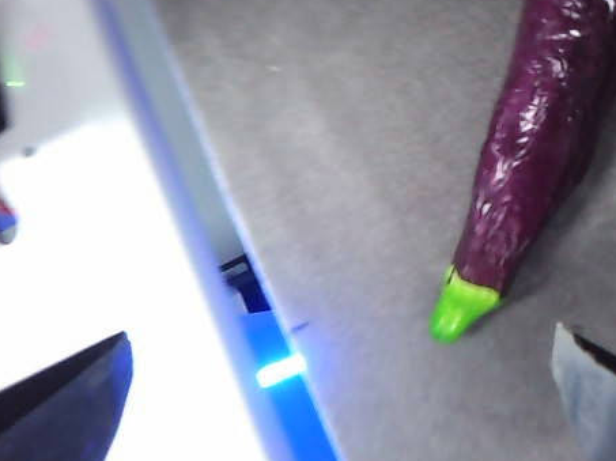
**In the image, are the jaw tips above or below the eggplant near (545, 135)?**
In the image, the jaw tips are below the eggplant near (545, 135).

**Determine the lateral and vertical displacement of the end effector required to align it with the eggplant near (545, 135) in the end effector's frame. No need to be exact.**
Move the gripper 6 centimetres to the right and 3 centimetres up.

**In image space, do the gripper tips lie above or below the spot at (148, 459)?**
The gripper tips appear above the spot at (148, 459) in the image.

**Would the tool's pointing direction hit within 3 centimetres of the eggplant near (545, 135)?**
No.

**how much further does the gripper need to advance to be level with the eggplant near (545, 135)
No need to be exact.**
9 centimetres from the fingertips.

